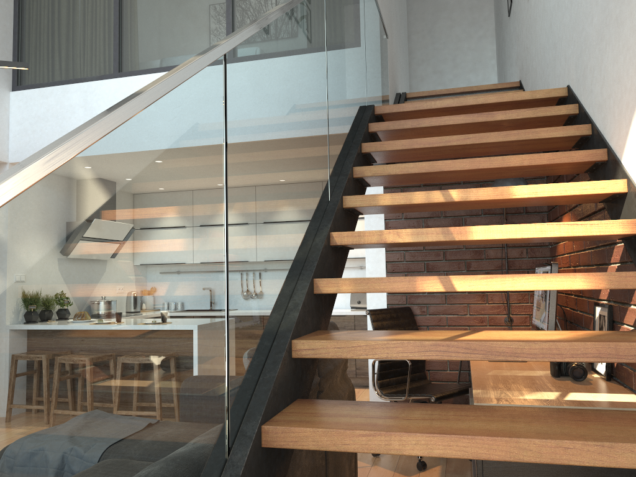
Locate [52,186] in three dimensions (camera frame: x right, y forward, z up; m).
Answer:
(-0.35, 0.73, 0.07)

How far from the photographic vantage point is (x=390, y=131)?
3115mm

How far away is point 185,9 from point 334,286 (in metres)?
4.08

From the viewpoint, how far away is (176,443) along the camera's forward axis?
1.02 metres

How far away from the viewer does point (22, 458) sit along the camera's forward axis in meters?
0.67

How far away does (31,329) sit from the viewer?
69 centimetres

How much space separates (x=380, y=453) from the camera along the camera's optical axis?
1239 mm

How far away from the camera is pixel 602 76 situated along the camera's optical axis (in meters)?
2.39

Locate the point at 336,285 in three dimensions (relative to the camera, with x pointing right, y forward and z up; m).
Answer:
(0.06, 1.81, -0.15)

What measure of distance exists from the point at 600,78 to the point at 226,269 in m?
2.00

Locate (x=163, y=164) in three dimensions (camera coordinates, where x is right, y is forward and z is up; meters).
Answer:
(-0.28, 1.01, 0.14)

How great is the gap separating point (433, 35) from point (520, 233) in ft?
24.1

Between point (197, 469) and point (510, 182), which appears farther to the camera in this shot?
point (510, 182)

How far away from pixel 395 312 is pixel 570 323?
3.94ft

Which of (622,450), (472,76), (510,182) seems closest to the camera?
(622,450)

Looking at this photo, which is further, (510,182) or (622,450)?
(510,182)

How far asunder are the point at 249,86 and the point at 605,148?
1.67 meters

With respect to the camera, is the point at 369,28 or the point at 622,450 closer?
the point at 622,450

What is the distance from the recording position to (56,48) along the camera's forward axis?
531 cm

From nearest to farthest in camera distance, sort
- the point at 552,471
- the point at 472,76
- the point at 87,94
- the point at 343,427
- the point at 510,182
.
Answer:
1. the point at 343,427
2. the point at 552,471
3. the point at 510,182
4. the point at 87,94
5. the point at 472,76

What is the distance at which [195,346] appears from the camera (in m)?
1.10

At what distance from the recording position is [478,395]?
2.14 m

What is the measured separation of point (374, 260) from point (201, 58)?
3.30 m
